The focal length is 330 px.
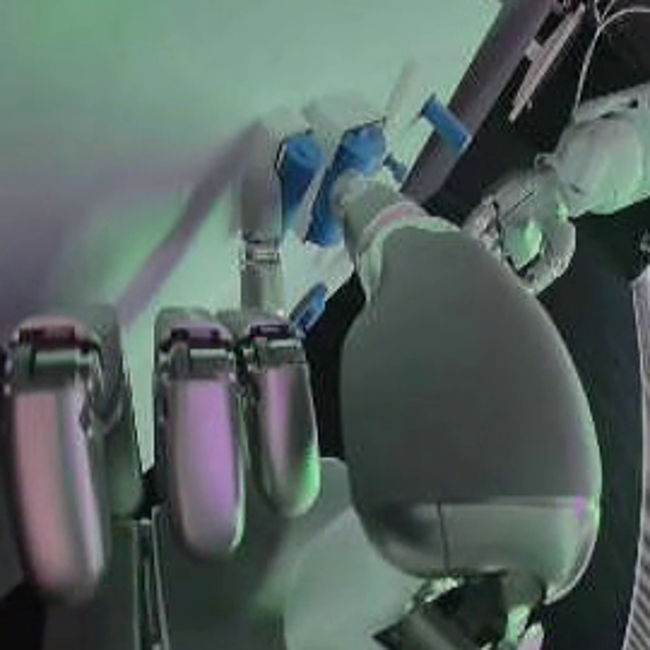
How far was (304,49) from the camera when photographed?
105mm

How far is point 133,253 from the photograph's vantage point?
0.109m

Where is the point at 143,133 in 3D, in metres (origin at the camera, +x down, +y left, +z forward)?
(-0.044, 0.054, 0.080)

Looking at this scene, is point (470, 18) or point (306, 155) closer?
point (306, 155)

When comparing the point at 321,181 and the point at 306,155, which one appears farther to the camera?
the point at 321,181

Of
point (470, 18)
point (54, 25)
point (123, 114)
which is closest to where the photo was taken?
point (54, 25)

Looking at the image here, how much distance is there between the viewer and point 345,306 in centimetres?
52.4

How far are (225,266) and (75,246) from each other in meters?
0.090

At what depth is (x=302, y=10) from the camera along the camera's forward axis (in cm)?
9.1

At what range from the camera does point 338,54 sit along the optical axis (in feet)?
0.396

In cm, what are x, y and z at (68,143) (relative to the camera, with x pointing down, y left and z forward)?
(-3.6, 6.7, 6.2)

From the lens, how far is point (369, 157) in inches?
5.54

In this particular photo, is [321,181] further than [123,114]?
Yes

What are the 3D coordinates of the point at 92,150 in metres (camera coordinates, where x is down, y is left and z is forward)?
(-0.037, 0.064, 0.069)

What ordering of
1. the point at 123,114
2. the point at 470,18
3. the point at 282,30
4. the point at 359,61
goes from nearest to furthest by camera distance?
the point at 123,114 < the point at 282,30 < the point at 359,61 < the point at 470,18

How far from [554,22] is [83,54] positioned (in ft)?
5.439

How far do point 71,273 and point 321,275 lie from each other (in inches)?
11.24

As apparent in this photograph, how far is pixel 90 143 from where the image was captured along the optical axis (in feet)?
0.221

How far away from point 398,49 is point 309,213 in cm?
9.2

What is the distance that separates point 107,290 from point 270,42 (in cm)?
9.6

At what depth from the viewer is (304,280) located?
0.313m

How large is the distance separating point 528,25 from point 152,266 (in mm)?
570

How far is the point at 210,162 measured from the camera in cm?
11.1
